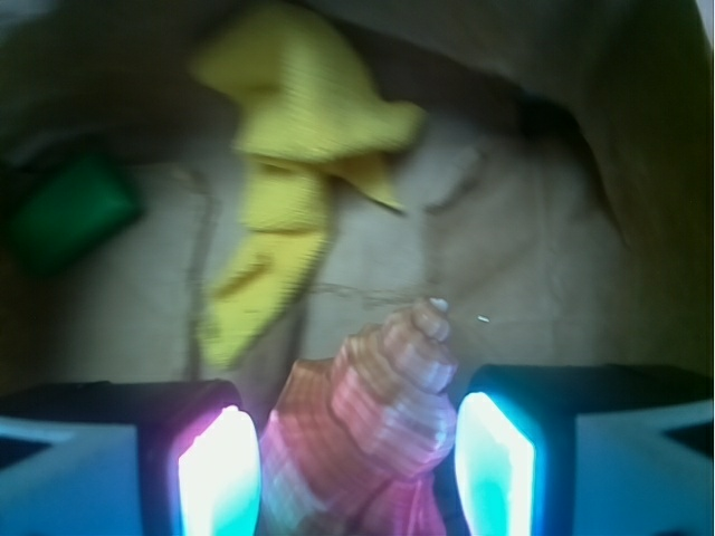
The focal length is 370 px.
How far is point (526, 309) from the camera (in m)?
0.15
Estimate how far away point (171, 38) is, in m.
0.12
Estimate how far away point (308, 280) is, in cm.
16.1
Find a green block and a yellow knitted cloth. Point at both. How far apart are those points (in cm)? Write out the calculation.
Green block: pixel (87, 201), depth ≈ 15.5 cm
Yellow knitted cloth: pixel (316, 122), depth ≈ 12.0 cm
Difference in the image plane ≈ 10.4 cm
Depth difference = 15.5 - 12.0 = 3.5 cm
Total distance = √(difference in the image plane² + depth difference²) = √(10.4² + 3.5²) = 11.0 cm
